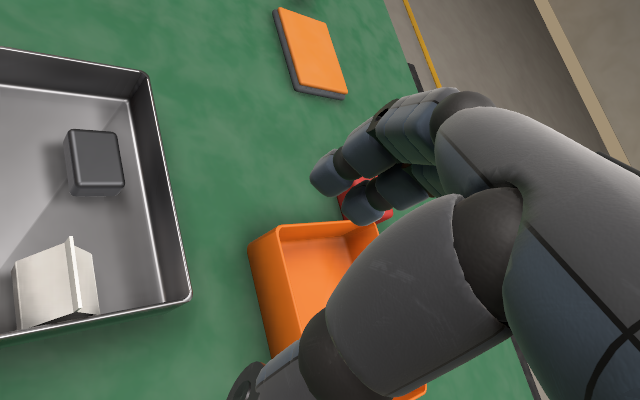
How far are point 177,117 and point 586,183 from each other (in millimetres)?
460

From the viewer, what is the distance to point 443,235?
0.07m

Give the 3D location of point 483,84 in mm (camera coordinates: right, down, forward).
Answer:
(1317, -931, 3505)

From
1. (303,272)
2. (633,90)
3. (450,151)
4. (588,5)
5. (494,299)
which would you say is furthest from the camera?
(588,5)

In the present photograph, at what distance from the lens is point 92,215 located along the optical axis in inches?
14.67

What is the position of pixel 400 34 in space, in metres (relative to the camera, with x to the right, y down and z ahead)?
(0.534, -1.097, 2.884)

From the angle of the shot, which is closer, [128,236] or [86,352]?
[86,352]

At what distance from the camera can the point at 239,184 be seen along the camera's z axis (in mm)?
490

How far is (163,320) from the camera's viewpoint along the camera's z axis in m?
0.38

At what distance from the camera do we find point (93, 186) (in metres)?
0.36

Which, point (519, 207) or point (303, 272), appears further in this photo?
point (303, 272)

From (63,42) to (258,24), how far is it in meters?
0.27

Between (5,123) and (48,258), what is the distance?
0.14m

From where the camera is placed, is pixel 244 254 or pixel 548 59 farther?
pixel 548 59

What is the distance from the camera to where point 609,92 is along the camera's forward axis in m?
6.00

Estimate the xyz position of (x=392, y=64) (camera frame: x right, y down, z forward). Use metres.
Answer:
(0.138, -0.258, 0.829)

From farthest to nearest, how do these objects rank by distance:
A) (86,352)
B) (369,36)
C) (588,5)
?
1. (588,5)
2. (369,36)
3. (86,352)

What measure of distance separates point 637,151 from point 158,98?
22.655 feet

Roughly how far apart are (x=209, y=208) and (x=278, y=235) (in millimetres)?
86

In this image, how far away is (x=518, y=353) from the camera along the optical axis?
7.517 feet

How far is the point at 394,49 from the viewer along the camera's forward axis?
858 millimetres

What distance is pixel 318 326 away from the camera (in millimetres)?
91

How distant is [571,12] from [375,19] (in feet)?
22.77
